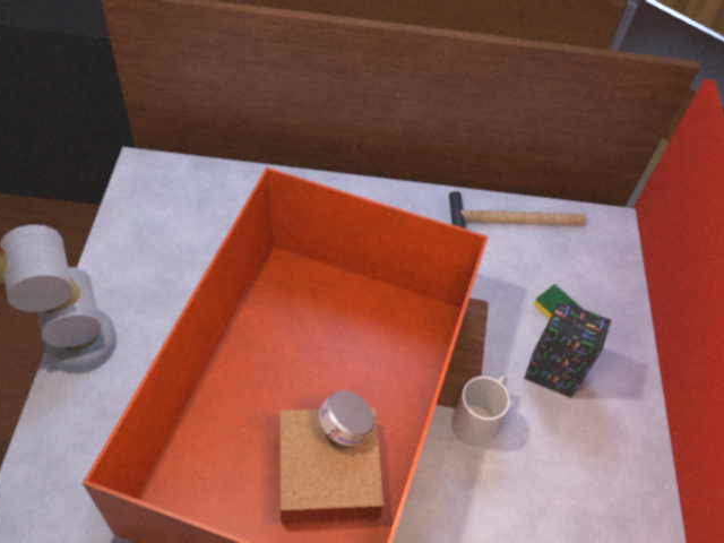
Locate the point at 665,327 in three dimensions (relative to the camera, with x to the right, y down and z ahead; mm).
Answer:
(558, 103, 1417)

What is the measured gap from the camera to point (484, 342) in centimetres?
142.9

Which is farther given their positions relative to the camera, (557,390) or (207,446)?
(557,390)

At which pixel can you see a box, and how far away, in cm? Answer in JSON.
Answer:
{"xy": [567, 348], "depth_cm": 127.0}

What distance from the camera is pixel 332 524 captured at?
3.976 feet

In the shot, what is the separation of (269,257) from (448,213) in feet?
1.258

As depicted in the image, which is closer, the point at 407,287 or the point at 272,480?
the point at 272,480

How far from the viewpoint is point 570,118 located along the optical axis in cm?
157.5

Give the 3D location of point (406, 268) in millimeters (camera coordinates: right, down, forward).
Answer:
(82, -5, 1427)

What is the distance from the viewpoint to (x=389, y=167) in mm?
1742

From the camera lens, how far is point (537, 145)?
1644 mm

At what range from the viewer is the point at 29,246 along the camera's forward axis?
1.139 metres

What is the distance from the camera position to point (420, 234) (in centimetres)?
133.9

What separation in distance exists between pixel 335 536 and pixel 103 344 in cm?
50.8

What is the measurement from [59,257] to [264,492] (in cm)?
48.0

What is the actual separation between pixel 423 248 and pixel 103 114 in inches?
52.42

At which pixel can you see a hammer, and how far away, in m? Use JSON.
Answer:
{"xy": [508, 216], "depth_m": 1.580}

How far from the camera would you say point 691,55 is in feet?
6.982

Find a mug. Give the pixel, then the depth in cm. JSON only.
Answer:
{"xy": [484, 404], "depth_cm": 133.1}
